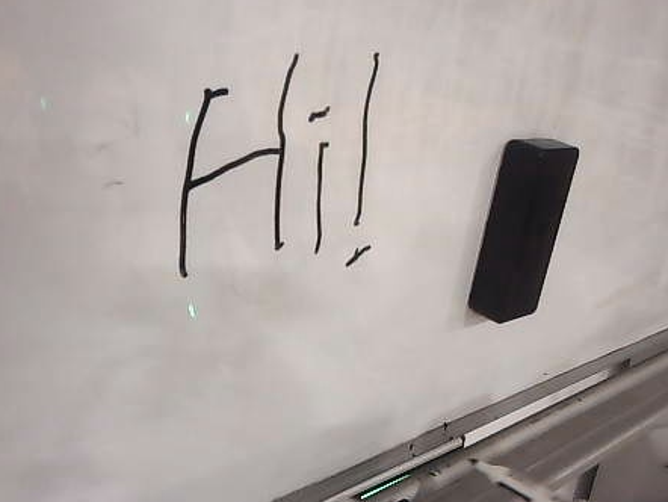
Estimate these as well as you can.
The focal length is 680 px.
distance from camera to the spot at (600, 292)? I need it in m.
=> 0.612 meters
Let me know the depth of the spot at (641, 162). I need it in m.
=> 0.565 meters
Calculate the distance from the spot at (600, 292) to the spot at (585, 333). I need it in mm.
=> 42 millimeters
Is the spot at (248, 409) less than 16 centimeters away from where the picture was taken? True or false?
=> false
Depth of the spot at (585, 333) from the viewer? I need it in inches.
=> 24.5 inches
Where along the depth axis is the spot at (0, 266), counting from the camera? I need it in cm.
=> 26.8 centimeters
